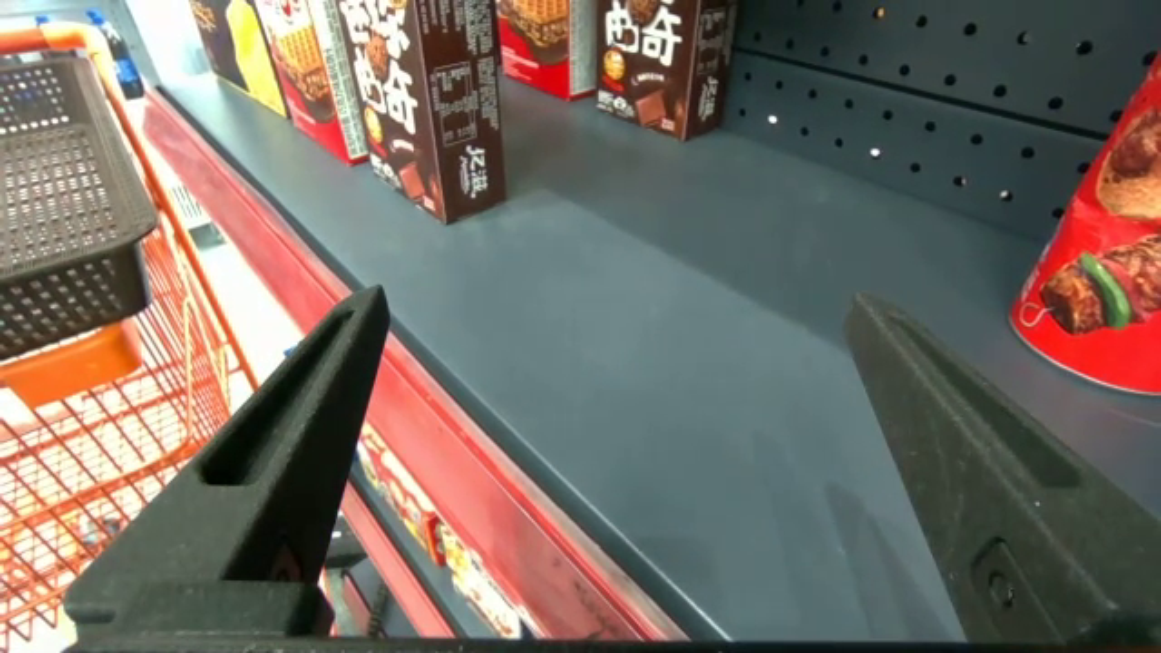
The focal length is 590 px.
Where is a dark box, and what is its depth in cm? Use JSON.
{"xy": [666, 37], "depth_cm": 46.7}
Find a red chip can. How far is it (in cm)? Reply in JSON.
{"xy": [1085, 309], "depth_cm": 25.5}
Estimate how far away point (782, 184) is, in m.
0.405
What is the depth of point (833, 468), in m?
0.232
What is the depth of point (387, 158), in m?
0.414
